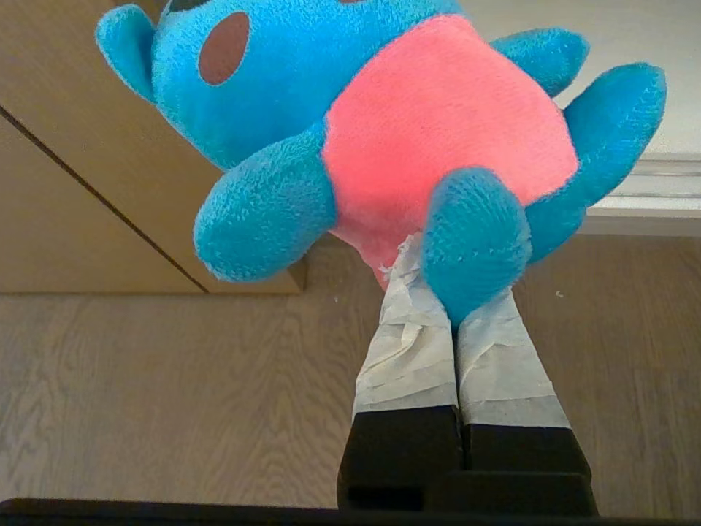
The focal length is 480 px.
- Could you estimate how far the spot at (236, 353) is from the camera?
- 738 millimetres
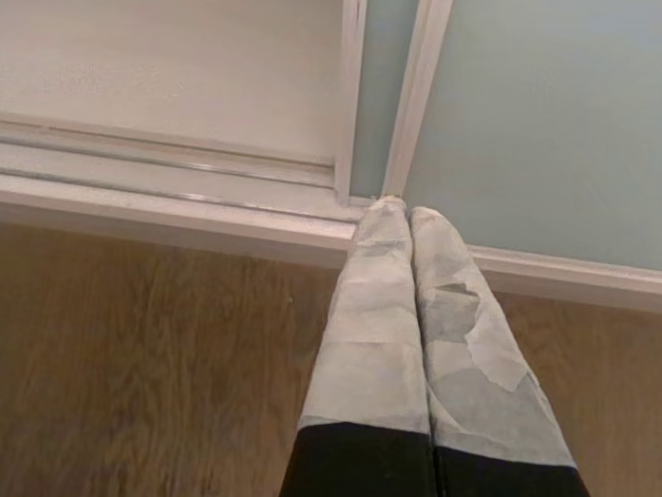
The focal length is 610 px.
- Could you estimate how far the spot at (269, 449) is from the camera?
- 649 millimetres
